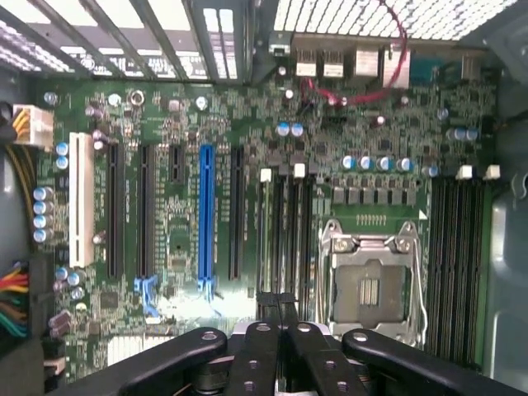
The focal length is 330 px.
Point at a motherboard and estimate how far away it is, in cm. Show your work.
Position in the image: (202, 198)
Edges: (42, 230), (430, 224)
Apparent span = √((430 − 42)² + (230 − 224)²) = 388 px
Real span ≈ 26.9 cm
Depth = focal length × real span / apparent span = 330 × 26.9 / 388 = 22.9 cm
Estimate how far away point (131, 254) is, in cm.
22.4
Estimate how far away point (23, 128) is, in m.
0.189
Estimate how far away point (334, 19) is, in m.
0.171
